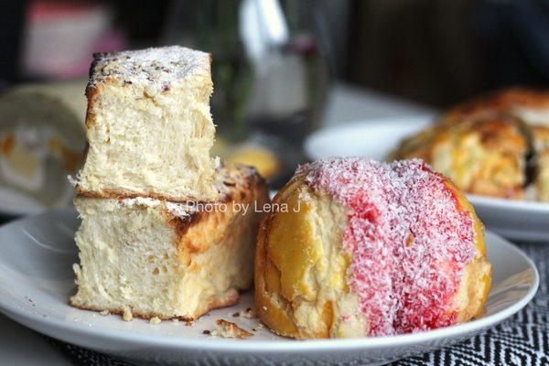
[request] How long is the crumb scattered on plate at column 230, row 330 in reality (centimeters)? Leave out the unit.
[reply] 1.6
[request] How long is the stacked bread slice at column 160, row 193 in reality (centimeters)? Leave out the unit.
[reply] 11.8
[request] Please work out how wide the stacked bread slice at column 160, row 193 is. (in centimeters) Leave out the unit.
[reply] 8.4
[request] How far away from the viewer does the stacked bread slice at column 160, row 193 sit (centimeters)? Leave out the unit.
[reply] 49.4
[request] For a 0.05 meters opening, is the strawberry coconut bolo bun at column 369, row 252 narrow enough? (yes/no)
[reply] No
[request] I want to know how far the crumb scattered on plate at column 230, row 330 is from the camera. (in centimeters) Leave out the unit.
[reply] 48.4
